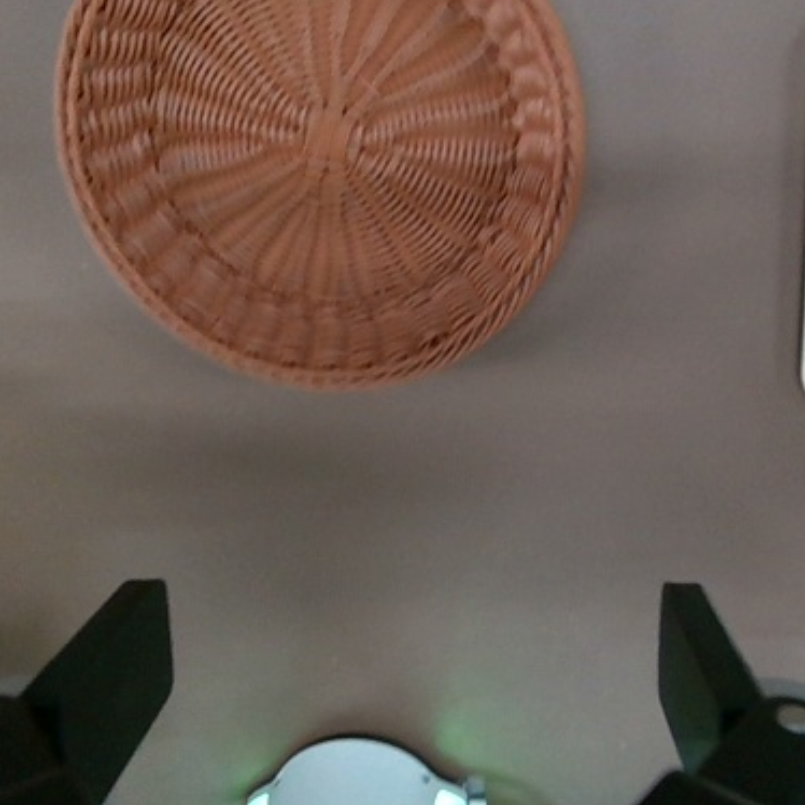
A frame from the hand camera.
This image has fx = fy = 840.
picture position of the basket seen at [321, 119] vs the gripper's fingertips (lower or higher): higher
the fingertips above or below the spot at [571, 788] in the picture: above
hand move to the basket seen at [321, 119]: left: 8.2 cm / up: 11.9 cm / forward: 35.9 cm
